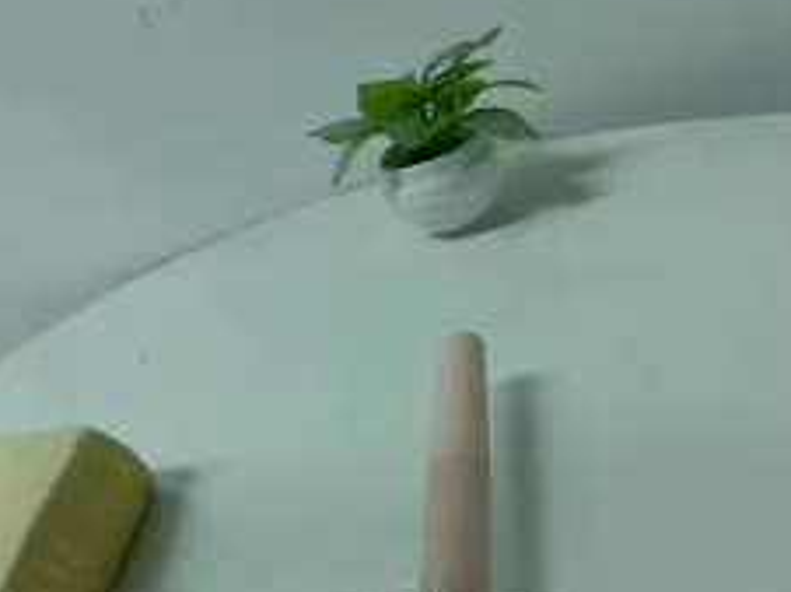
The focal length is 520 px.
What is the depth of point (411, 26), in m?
0.277
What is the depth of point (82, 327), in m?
0.397
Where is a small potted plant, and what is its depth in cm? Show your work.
Pixel: (435, 166)
Edge pixels: (408, 74), (472, 219)
Apparent size = √((472 - 408)² + (219 - 74)²) = 158 px
Real size ≈ 7.3 cm
Distance from the camera = focal length × real size / apparent size = 520 × 7.3 / 158 = 24.0 cm
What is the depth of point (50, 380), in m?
0.350
